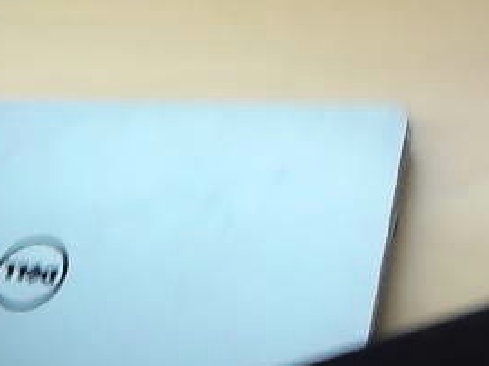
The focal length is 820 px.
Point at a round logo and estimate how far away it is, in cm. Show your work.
Location: (31, 274)
Opposite edges: (0, 304), (61, 242)
Span in the image = √((61 - 0)² + (304 - 242)²) = 87 px
True span ≈ 4.1 cm
Depth = focal length · true span / span in the image = 820 · 4.1 / 87 = 38.6 cm
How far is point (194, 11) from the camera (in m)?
0.52
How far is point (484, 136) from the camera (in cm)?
39.0
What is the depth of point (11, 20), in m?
0.58
